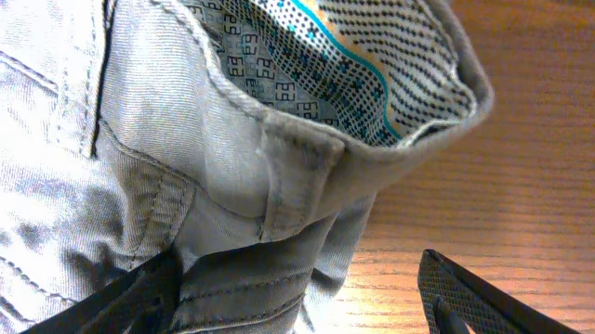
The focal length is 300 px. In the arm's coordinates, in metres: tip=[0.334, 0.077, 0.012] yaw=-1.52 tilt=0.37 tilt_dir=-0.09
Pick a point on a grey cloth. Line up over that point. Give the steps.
Grey cloth: pixel (155, 159)
Where the gripper would land: (294, 276)
Offset right in the picture ≈ -0.047 m
Offset up in the picture ≈ 0.036 m
Picture right, in the arm's axes = (cos(yaw), sin(yaw)) = (cos(-1.52), sin(-1.52)) = (0.051, -0.999)
Picture up, in the arm's axes = (-sin(yaw), cos(yaw)) = (0.999, 0.051)
Move = offset right × picture right + offset up × picture up = -0.047 × (0.051, -0.999) + 0.036 × (0.999, 0.051) = (0.034, 0.049) m
New position = tip + move = (0.334, 0.077) + (0.034, 0.049) = (0.368, 0.126) m
Length of the move = √(0.034² + 0.049²) = 0.060 m
Lined up before moving (within 0.02 m)? 0.060 ≥ 0.02, so no
